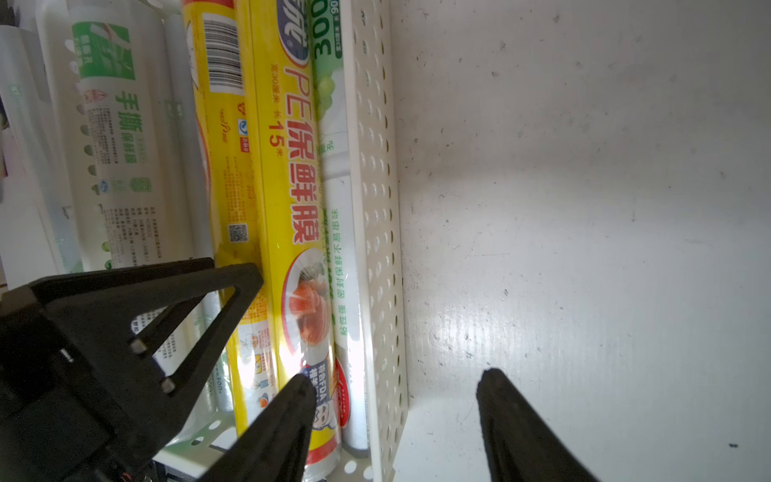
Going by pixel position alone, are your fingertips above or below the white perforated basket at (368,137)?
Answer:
Below.
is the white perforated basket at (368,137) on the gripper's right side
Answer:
Nope.
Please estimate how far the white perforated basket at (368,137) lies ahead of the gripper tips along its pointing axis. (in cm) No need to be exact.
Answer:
Roughly 9 centimetres.
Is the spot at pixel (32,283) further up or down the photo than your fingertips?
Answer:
Up.
